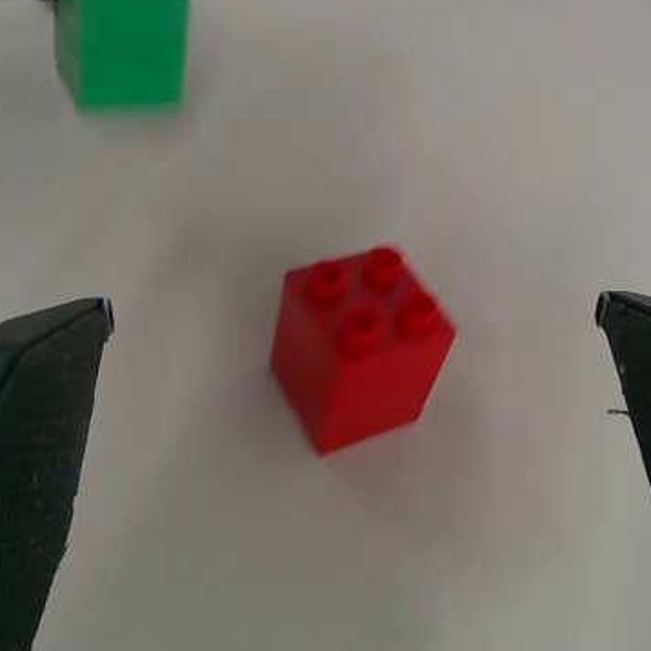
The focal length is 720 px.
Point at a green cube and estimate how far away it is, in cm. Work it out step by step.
Position in the image: (124, 8)
Edges: (55, 24), (186, 24)
Size in the image = 186 - 55 = 131 px
Physical size ~ 4.2 cm
Depth = focal length * physical size / size in the image = 720 * 4.2 / 131 = 23.1 cm
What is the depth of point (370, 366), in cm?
16.3
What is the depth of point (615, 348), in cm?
10.0
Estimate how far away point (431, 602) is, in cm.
15.3
